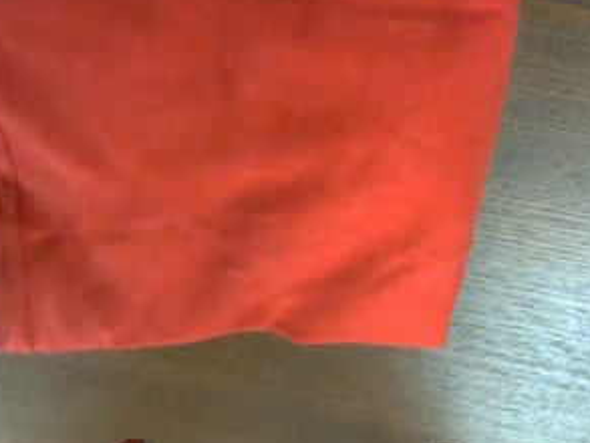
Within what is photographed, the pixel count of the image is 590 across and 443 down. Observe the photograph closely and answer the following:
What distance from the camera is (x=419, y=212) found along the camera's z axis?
0.733ft

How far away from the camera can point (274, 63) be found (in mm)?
198

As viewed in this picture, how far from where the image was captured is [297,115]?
0.206 m

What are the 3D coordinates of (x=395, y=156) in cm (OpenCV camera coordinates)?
(3.2, -2.1, 21.2)

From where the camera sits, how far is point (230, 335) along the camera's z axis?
276mm

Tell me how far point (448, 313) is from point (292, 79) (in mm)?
108

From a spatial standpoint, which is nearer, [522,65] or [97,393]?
[522,65]

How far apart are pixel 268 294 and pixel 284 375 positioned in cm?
5.5

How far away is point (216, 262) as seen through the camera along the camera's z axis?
234 millimetres

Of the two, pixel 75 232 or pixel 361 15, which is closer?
pixel 361 15

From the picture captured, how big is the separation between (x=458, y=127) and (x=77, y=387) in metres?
0.203

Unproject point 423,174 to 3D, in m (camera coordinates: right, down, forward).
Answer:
(0.042, -0.015, 0.215)

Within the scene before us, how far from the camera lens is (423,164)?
21.4 centimetres

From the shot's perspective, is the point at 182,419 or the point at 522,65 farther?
the point at 182,419

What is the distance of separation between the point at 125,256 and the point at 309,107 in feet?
0.272

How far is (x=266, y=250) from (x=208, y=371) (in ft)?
0.267

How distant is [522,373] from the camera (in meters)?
0.273

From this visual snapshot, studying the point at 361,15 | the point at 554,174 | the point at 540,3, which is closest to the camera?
the point at 361,15

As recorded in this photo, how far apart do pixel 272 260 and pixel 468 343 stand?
0.307 feet

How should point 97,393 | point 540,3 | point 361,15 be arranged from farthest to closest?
1. point 97,393
2. point 540,3
3. point 361,15

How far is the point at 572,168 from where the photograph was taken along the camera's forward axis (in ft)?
0.766

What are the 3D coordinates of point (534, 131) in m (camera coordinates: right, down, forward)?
(0.083, -0.031, 0.229)

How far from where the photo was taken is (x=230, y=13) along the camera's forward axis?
19.1cm
